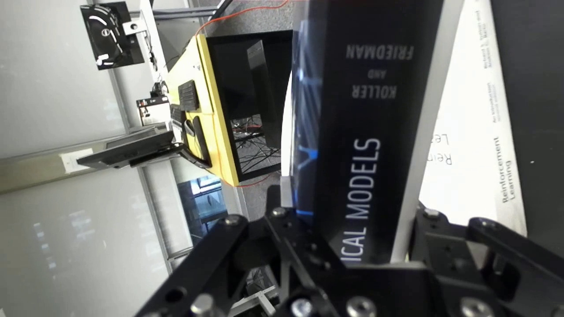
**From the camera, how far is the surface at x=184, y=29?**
289.9 centimeters

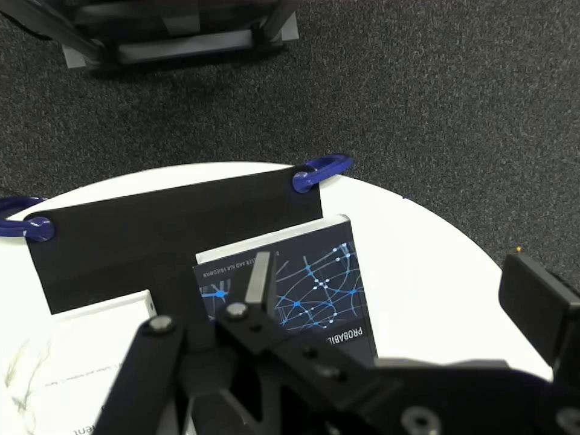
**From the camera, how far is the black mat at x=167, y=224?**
54.5 centimeters

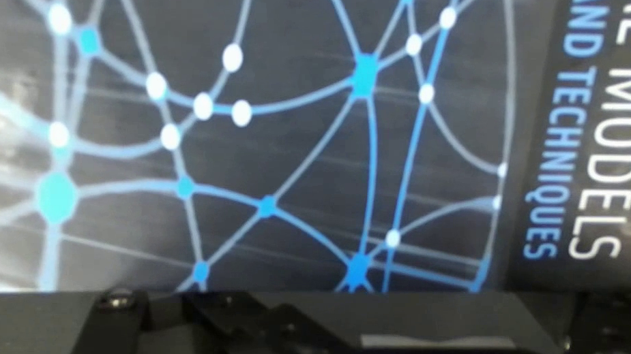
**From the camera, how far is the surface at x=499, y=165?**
10.1 centimeters

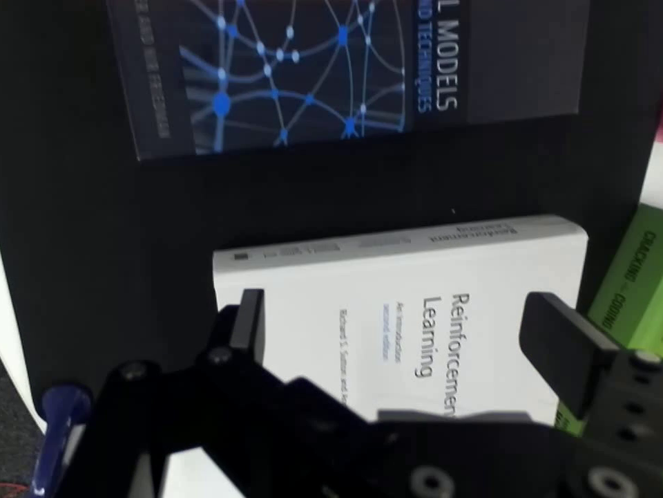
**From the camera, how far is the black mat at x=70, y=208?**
27.2 centimeters

